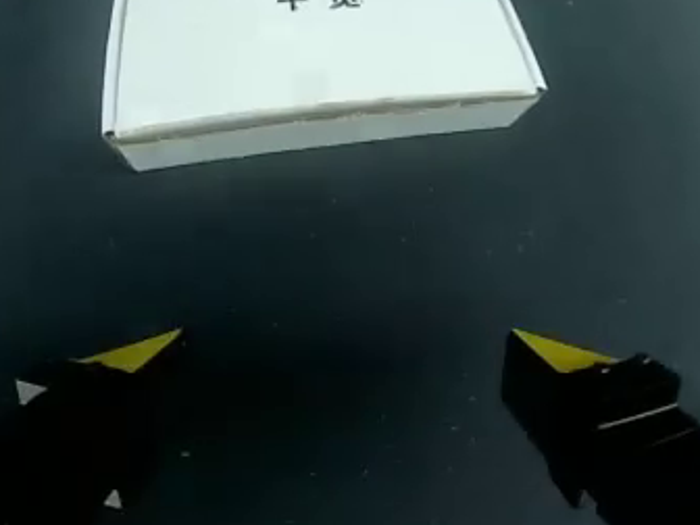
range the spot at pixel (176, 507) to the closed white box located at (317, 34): 22cm
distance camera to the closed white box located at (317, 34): 16cm
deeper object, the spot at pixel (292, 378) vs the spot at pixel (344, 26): the spot at pixel (292, 378)
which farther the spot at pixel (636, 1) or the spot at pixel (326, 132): the spot at pixel (636, 1)
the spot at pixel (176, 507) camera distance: 17cm
